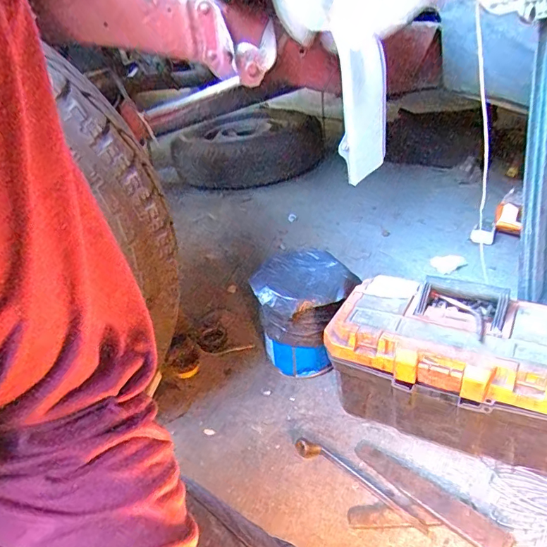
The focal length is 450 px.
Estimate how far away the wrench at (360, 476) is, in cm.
69.7
